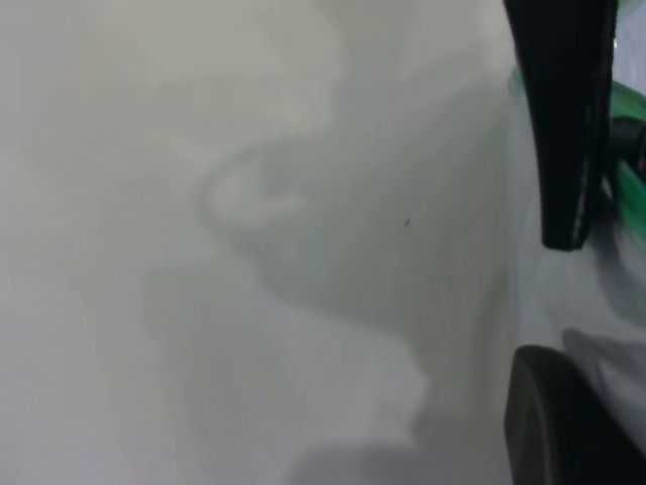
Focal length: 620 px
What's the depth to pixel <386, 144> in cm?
~28.8 cm
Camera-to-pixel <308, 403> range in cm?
~24.4 cm
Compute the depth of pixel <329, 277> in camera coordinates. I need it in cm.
~26.4 cm
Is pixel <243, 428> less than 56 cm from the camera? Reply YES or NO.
YES
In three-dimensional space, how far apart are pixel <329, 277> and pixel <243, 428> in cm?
~7.0 cm
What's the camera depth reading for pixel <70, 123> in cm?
~30.9 cm
